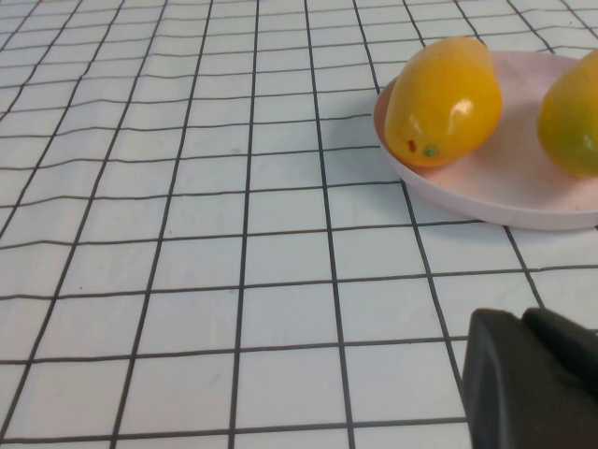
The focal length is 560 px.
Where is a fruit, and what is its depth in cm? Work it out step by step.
Pixel: (443, 101)
Edge pixels: (389, 102), (501, 102)
Span in the image = 501 - 389 = 112 px
Physical span ≈ 6.2 cm
Distance = focal length * physical span / span in the image = 560 * 6.2 / 112 = 31.0 cm
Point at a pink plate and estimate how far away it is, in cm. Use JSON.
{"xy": [504, 186], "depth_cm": 33.5}
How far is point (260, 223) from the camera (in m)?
0.33
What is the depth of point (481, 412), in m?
0.10
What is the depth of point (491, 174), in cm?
34.3
